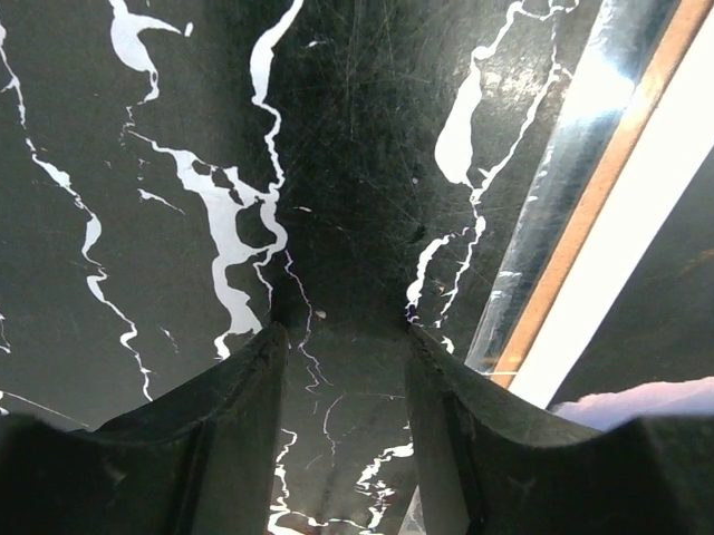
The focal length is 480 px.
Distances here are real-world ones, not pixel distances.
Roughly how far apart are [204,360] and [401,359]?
2.53 inches

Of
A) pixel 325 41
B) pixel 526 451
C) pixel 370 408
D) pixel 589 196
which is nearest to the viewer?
pixel 526 451

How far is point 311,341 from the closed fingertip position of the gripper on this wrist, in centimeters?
1.1

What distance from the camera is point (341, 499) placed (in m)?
0.229

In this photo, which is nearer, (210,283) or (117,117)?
(117,117)

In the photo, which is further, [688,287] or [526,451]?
[688,287]

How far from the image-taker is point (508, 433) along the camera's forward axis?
67 mm

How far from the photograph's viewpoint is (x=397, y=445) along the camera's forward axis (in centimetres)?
19.5

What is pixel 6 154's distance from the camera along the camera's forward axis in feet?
0.351

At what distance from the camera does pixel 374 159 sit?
0.363 ft

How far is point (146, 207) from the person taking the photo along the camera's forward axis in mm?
117

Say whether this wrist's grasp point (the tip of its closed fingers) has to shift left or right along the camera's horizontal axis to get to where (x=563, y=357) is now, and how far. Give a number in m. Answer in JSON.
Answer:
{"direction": "right", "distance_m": 0.070}

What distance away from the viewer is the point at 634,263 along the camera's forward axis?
128mm

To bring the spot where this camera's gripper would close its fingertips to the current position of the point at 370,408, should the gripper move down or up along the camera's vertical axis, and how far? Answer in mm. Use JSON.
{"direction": "down", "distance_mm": 33}

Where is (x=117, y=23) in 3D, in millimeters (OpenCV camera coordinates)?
(-45, -46, 90)

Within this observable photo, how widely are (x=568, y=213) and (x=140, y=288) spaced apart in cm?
11.7

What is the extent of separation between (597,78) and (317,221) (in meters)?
0.069

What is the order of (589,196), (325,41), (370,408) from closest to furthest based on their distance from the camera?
(325,41) < (589,196) < (370,408)

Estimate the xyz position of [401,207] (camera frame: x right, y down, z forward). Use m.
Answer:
(0.011, -0.015, 0.120)

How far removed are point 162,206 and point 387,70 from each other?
63 millimetres

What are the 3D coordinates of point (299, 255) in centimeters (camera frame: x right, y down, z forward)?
(-1.5, -0.3, 12.9)

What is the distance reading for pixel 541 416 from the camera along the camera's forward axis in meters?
0.077

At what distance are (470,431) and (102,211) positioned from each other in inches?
3.94

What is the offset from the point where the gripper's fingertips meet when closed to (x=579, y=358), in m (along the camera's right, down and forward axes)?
(0.076, 0.010, 0.006)

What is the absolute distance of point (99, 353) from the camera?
0.154 m

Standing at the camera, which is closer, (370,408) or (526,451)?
(526,451)
